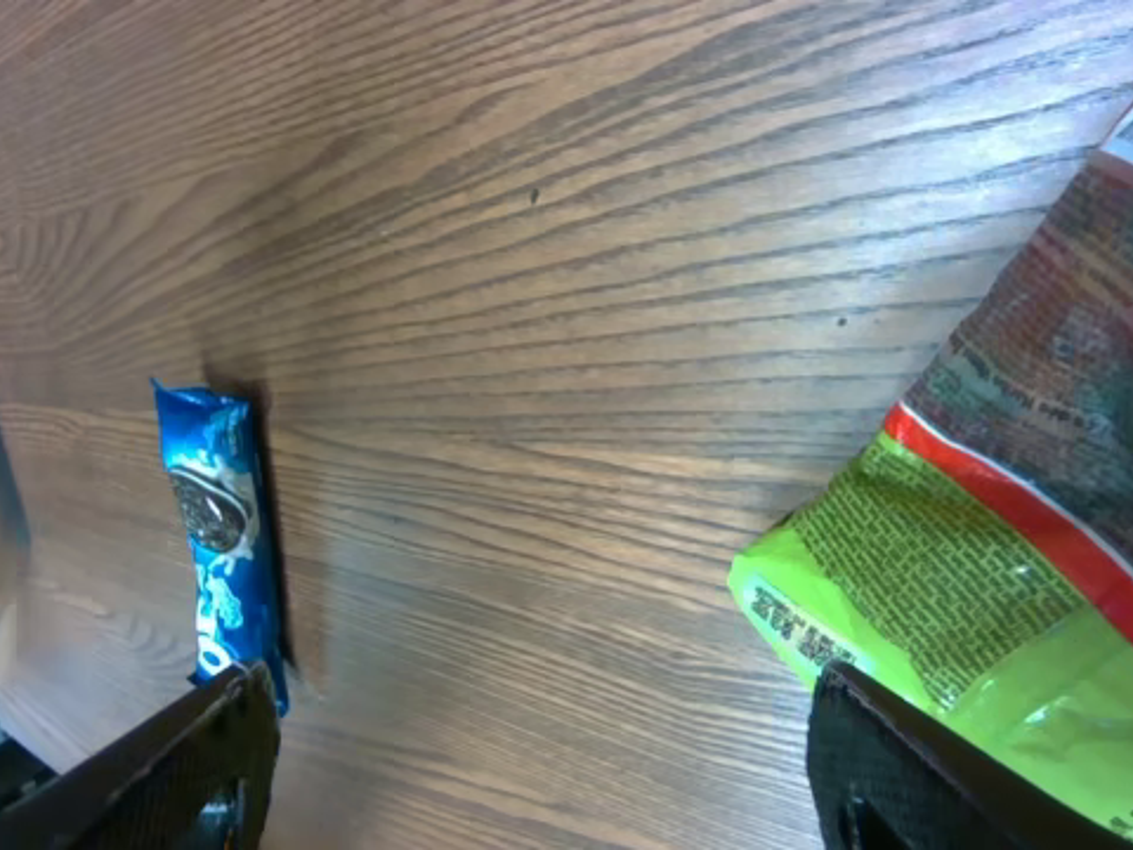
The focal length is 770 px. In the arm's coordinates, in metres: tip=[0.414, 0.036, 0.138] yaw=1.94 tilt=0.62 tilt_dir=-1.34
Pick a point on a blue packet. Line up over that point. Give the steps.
Blue packet: pixel (211, 461)
Going straight down, the gripper lands at: (850, 402)
Gap right in the picture ~ -0.277 m
Gap up in the picture ~ -0.078 m
Picture right, in the arm's axes = (cos(yaw), sin(yaw)) = (cos(1.94), sin(1.94)) = (-0.361, 0.933)
Picture up, in the arm's axes = (-sin(yaw), cos(yaw)) = (-0.933, -0.361)
Move = gap right * picture right + gap up * picture up = -0.277 * (-0.361, 0.933) + (-0.078) * (-0.933, -0.361) = (0.173, -0.230) m
Target = tip + move = (0.414, 0.036) + (0.173, -0.230) = (0.587, -0.194) m
Length of the move = sqrt(0.173**2 + (-0.230)**2) = 0.288 m
Lined up already (within 0.02 m)? 0.288 >= 0.02, so no
